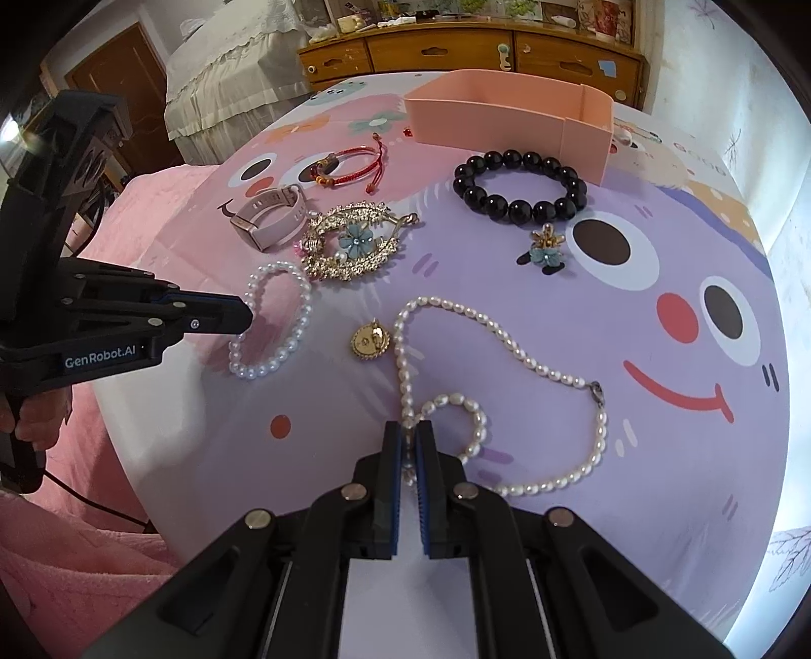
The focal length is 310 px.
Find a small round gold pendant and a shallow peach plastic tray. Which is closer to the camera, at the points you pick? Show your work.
Small round gold pendant: pixel (370, 341), depth: about 15.1 cm
Shallow peach plastic tray: pixel (469, 108), depth: about 18.1 cm
Comparison: 15.1 < 18.1
Answer: small round gold pendant
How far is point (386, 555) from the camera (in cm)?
6.6
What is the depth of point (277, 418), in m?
0.146
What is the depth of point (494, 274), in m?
0.158
